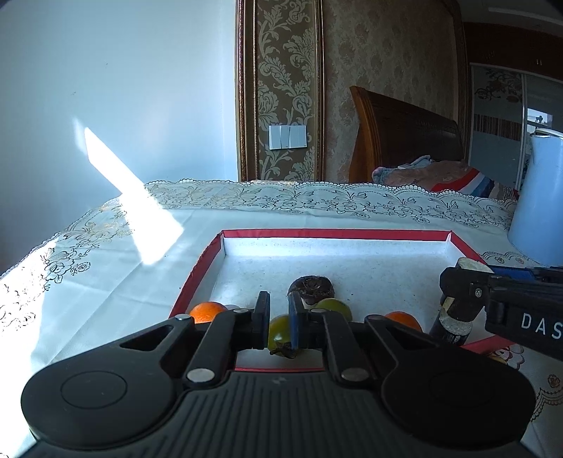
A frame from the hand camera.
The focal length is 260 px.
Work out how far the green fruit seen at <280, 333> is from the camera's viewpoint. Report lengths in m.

0.178 metres.

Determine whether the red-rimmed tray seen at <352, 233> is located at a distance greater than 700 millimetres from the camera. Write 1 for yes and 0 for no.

0

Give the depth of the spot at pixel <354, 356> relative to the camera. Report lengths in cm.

6.8 centimetres.

